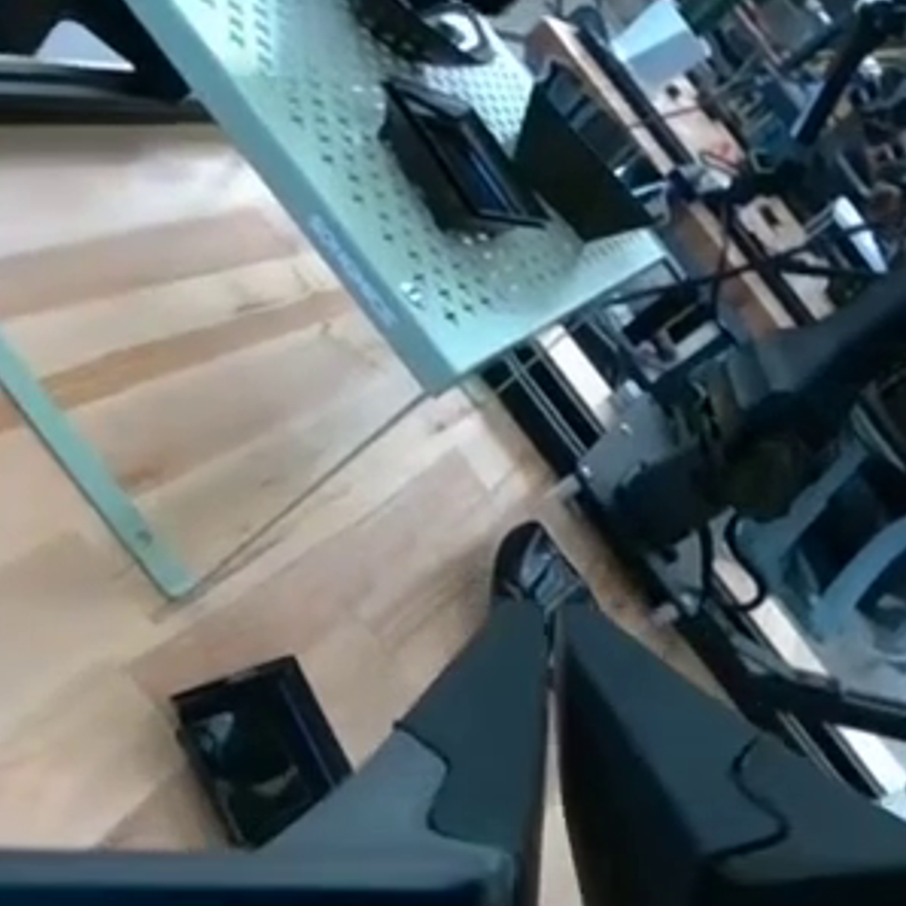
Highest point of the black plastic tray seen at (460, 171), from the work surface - 171 millimeters
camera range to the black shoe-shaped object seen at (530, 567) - 540 millimeters
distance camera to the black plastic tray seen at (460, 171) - 349 millimeters
